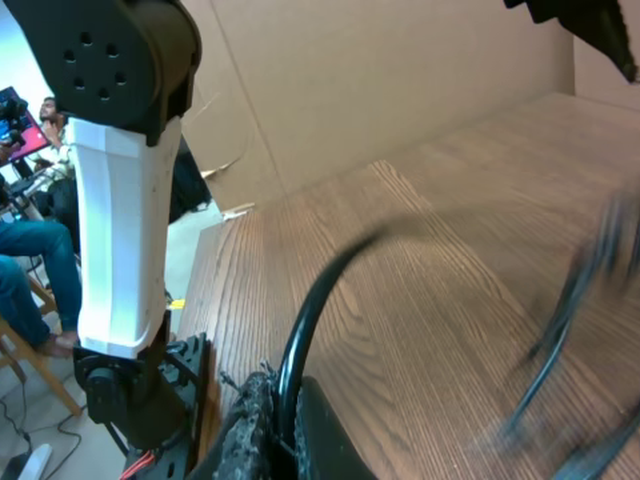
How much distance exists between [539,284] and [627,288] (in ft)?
0.250

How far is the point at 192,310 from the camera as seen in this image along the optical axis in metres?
0.667

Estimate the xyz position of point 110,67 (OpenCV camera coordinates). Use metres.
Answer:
(-0.110, -0.090, 0.218)

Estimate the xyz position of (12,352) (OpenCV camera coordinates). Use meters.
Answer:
(-1.349, 0.495, 1.807)

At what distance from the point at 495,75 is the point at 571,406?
2.412 feet

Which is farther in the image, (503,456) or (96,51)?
(503,456)

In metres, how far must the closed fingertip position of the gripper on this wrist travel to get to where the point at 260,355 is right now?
0.452

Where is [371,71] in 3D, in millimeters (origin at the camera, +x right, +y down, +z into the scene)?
(99, -331, 854)

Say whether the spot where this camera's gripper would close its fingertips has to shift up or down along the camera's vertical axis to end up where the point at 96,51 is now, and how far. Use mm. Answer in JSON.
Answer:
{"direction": "up", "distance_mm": 131}

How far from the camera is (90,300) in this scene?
1.078ft

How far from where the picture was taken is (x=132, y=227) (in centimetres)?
29.2

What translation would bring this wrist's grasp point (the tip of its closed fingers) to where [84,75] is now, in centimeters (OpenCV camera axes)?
(-11.9, -12.2, 12.6)

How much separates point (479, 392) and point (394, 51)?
673mm

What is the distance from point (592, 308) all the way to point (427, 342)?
0.159m

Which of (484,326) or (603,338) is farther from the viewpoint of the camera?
(484,326)

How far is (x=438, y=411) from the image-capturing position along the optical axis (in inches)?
15.39

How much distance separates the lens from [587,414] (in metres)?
0.350

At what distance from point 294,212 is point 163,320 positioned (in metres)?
0.495

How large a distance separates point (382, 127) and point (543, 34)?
1.184 ft

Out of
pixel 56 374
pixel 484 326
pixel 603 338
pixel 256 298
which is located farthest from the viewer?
pixel 56 374

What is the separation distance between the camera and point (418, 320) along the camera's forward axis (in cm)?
49.3

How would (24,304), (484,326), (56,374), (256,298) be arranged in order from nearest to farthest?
1. (484,326)
2. (256,298)
3. (24,304)
4. (56,374)

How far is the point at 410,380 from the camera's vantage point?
42.8 cm

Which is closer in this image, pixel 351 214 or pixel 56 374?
pixel 351 214

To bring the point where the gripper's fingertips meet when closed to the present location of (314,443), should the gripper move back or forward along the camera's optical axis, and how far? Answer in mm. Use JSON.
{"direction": "back", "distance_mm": 31}

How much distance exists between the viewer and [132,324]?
339mm

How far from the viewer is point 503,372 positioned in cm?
40.3
